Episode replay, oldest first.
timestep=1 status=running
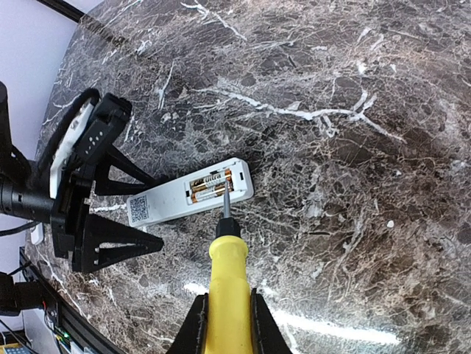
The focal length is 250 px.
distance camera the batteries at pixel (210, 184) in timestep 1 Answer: 229 mm
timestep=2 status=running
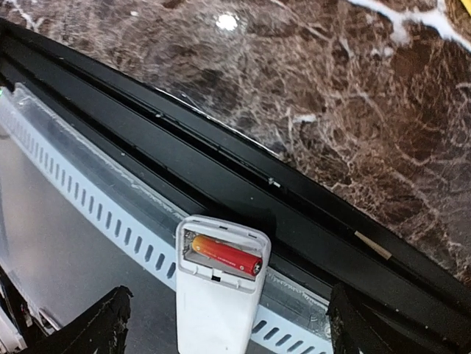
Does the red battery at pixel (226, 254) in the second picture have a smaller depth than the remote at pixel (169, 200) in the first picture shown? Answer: yes
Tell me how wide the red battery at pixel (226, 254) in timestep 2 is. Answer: 10 mm
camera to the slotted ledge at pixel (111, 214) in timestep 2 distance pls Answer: 182 mm
